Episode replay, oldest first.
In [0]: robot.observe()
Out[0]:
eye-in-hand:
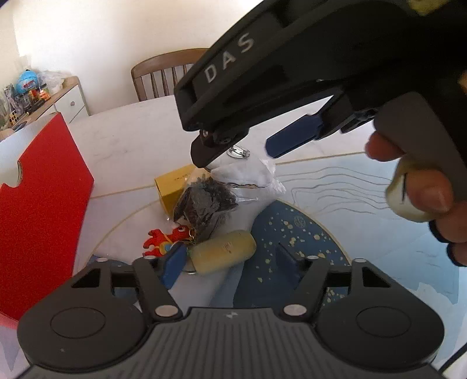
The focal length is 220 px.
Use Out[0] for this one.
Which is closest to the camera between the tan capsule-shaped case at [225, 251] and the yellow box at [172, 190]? the tan capsule-shaped case
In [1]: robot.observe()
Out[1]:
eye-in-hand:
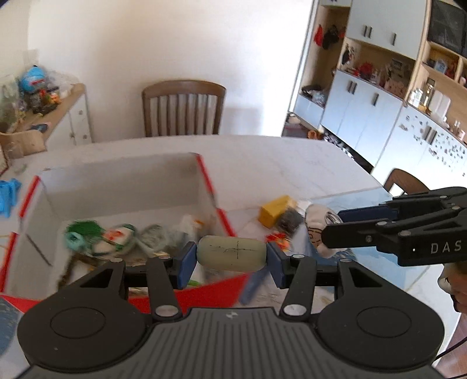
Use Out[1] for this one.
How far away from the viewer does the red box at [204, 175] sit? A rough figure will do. 30 centimeters
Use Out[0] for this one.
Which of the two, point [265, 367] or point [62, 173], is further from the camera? point [62, 173]
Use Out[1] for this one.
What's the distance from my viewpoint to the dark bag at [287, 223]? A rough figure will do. 36 centimeters
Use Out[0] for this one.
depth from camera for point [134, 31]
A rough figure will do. 77 centimeters
